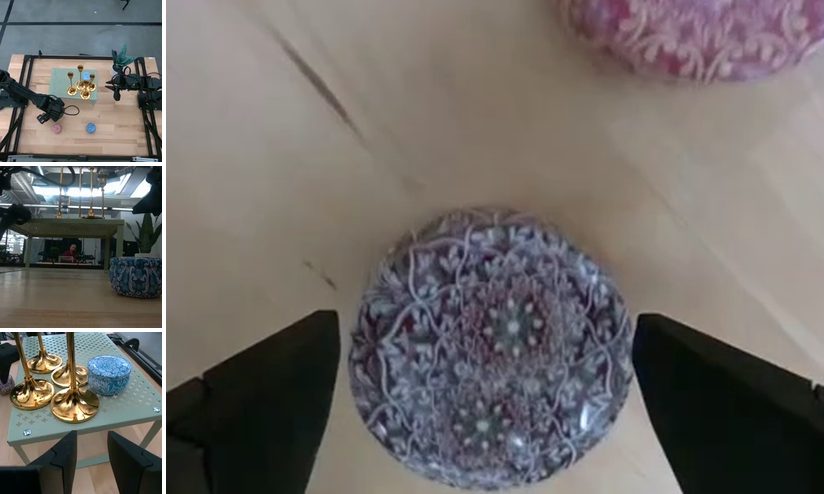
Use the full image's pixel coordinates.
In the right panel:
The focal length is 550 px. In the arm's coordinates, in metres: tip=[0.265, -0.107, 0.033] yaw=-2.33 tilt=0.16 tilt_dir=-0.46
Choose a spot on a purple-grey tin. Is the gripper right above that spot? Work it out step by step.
Purple-grey tin: at (493, 344)
Where the gripper would land: (483, 320)
Gap right in the picture ≈ 0.003 m
Gap up in the picture ≈ -0.006 m
Picture right, in the arm's axes = (cos(yaw), sin(yaw)) = (cos(-2.33), sin(-2.33)) = (-0.688, -0.725)
Picture up, in the arm's axes = (-sin(yaw), cos(yaw)) = (0.725, -0.688)
Move = gap right × picture right + gap up × picture up = 0.003 × (-0.688, -0.725) + (-0.006) × (0.725, -0.688) = (-0.006, 0.002) m
New position = tip + move = (0.265, -0.107) + (-0.006, 0.002) = (0.259, -0.105) m
Length of the move = √((-0.006)² + 0.002²) = 0.006 m
Lined up (within 0.02 m)? 0.006 < 0.02, so yes
